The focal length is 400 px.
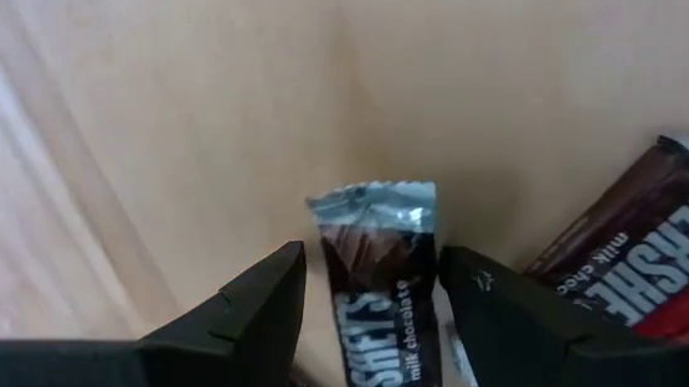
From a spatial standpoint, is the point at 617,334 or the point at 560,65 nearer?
the point at 617,334

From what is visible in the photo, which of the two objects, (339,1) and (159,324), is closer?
(339,1)

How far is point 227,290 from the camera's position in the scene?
0.07 meters

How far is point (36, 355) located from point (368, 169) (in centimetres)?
7.9

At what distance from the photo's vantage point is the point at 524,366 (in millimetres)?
71

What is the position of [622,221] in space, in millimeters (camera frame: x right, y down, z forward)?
(68, 7, 96)

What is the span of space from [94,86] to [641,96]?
0.438 ft

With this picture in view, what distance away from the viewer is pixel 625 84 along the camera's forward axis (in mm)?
94

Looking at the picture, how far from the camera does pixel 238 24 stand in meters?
0.10

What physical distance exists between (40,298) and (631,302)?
0.539 ft

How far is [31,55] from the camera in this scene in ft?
0.33

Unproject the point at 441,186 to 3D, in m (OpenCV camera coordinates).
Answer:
(0.025, -0.002, 0.103)

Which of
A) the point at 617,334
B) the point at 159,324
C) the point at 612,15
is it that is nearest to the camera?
the point at 617,334

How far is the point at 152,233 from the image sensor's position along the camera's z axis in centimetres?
11.2

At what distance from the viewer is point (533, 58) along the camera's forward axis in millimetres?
93

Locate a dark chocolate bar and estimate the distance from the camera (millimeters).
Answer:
(380,290), 97 millimeters

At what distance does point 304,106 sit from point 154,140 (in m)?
0.04

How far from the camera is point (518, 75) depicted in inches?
3.72
